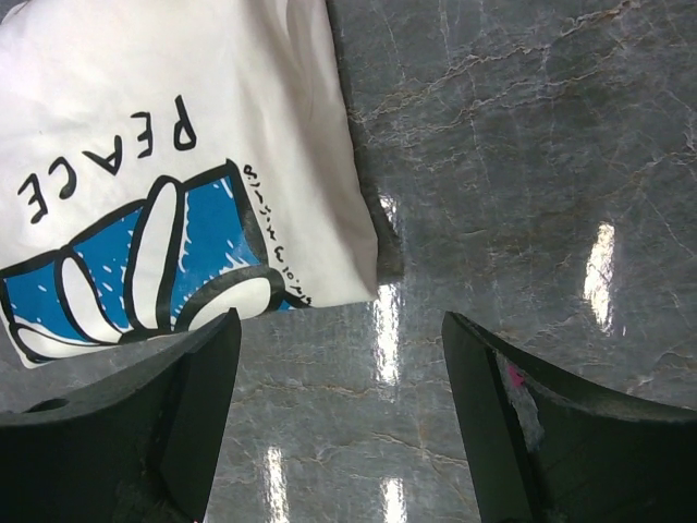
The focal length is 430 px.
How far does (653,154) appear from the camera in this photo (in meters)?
0.164

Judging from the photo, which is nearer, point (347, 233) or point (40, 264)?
point (347, 233)

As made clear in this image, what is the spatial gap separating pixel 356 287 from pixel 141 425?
128 mm

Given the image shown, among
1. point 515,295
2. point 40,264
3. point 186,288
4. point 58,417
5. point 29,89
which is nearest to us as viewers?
point 58,417

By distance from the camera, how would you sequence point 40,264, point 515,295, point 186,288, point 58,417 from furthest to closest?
point 40,264, point 186,288, point 515,295, point 58,417

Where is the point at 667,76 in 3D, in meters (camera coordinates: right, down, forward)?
(0.120, -0.070, 0.158)

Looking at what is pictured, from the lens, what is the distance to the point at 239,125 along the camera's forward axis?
19.4 centimetres

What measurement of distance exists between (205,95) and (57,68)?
98mm

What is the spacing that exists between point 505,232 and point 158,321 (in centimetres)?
18.6

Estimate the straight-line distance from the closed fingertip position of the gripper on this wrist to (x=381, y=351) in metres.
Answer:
0.088

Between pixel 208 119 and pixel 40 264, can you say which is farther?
pixel 40 264

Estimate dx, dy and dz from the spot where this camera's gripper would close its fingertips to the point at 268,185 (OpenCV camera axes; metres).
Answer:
(-0.033, -0.056, 0.044)

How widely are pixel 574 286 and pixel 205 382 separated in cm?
15.6

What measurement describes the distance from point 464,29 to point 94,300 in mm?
240

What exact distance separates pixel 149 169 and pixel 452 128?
156 mm

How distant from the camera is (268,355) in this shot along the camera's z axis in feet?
0.863

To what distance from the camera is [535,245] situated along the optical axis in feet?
0.618

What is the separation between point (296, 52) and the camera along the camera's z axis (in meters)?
0.199

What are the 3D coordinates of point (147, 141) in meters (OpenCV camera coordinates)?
(-0.105, -0.064, 0.223)

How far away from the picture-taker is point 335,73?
0.683 ft

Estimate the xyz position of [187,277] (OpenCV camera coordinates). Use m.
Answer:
(-0.080, 0.007, 0.215)

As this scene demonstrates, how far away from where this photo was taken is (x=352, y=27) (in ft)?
0.671

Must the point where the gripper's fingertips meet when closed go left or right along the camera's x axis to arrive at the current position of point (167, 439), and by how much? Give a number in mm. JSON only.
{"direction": "left", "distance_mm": 35}

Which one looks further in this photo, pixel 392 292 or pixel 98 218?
pixel 98 218

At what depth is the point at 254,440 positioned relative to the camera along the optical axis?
0.282m

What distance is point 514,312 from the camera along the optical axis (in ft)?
0.646

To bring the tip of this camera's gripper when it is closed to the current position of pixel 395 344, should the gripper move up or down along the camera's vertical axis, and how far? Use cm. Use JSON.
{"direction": "down", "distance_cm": 2.3}
